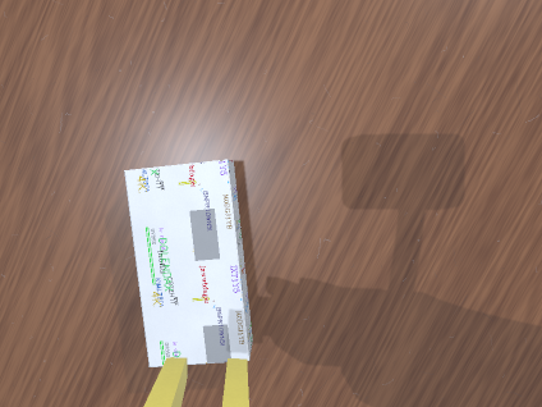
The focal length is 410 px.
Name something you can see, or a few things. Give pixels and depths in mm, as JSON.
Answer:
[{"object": "box", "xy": [189, 261], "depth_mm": 242}]

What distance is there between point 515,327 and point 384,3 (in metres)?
0.222

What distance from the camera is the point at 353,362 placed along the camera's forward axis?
10.90 inches

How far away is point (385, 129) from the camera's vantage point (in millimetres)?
264

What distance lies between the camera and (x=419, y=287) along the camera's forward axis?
272 millimetres

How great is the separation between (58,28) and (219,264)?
18.8 cm

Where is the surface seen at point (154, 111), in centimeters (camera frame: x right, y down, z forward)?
(-7.8, -6.0, 26.6)

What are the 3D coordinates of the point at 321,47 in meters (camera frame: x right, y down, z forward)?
(0.031, -0.098, 0.261)

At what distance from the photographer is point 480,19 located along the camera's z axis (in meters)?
0.257

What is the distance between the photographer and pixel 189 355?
0.247 m

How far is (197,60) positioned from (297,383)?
22.5 cm

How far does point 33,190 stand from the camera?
0.273 meters

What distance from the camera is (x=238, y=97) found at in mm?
264

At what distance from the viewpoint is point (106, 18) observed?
0.262 m
